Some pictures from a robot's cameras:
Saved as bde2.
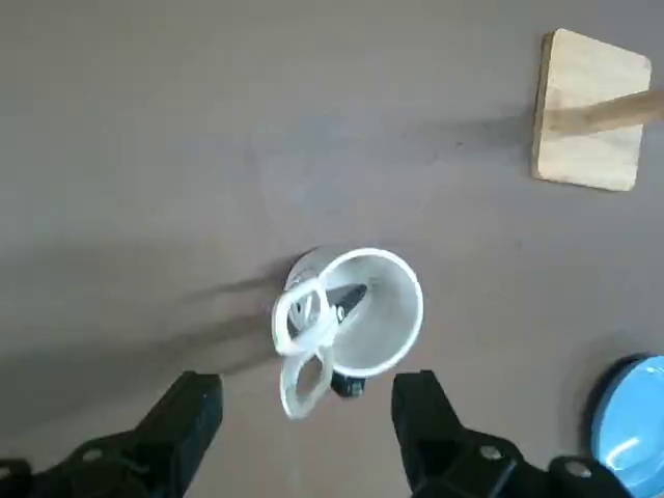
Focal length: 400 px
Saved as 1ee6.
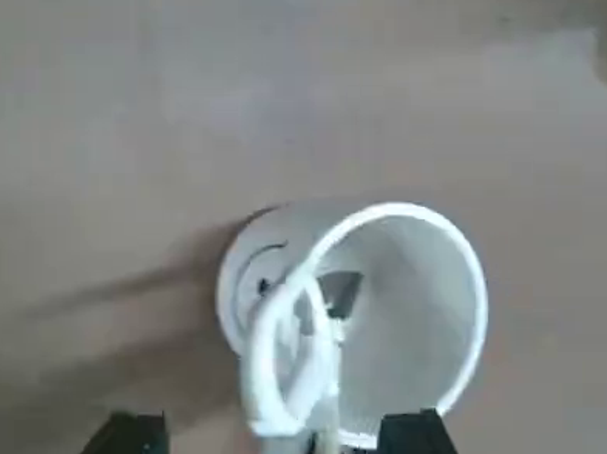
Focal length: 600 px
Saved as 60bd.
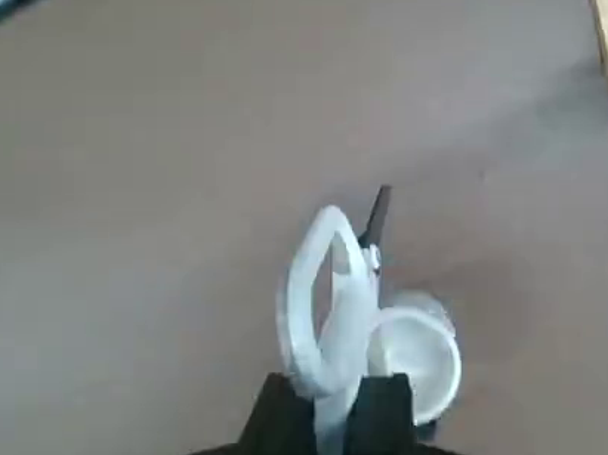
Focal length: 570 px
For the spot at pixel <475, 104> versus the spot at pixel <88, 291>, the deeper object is the spot at pixel <88, 291>.
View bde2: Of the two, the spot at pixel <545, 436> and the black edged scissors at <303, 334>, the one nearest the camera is the black edged scissors at <303, 334>.
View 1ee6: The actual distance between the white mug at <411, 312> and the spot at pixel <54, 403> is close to 16.3 centimeters.
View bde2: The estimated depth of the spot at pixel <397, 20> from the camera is 37.7 centimeters.
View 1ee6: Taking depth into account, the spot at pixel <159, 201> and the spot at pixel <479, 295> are 14.6 centimeters apart.
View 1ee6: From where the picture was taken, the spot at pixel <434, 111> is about 33.6 centimeters away.
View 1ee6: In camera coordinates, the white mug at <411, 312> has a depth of 27.4 centimeters.
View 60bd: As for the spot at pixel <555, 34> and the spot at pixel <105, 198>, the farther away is the spot at pixel <105, 198>.
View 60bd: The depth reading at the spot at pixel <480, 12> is 48.0 centimeters.
